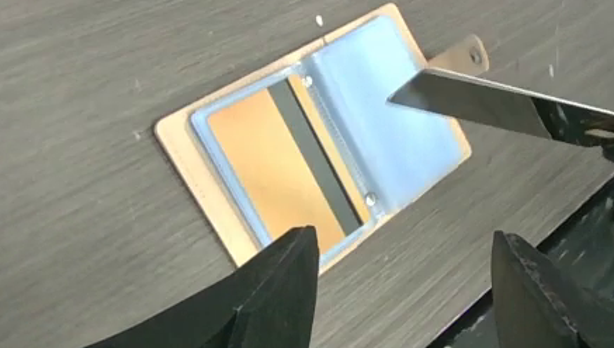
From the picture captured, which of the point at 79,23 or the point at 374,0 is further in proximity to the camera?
the point at 374,0

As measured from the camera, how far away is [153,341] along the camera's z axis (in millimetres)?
82

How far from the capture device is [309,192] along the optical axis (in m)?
0.309

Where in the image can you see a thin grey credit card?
[475,97]

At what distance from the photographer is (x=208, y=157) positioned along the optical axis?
292mm

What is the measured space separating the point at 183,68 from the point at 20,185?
0.277 ft

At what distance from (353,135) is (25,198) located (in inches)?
5.94

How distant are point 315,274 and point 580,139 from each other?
123mm

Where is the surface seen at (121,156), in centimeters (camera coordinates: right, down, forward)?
(-7.8, -0.8, 28.0)

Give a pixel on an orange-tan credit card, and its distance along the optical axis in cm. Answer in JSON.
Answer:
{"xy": [264, 162], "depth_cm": 30.0}

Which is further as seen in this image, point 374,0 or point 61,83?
point 374,0

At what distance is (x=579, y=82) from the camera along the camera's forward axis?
1.397 feet

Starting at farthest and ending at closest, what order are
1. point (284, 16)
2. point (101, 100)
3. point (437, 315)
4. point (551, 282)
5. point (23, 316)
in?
1. point (437, 315)
2. point (284, 16)
3. point (101, 100)
4. point (23, 316)
5. point (551, 282)

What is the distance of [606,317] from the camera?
0.082 meters

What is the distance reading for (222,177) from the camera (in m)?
0.291

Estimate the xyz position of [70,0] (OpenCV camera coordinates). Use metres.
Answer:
(-0.098, -0.074, 0.277)

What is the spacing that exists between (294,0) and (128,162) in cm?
12.0

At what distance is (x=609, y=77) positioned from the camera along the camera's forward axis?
1.453ft

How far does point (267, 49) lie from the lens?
316 millimetres
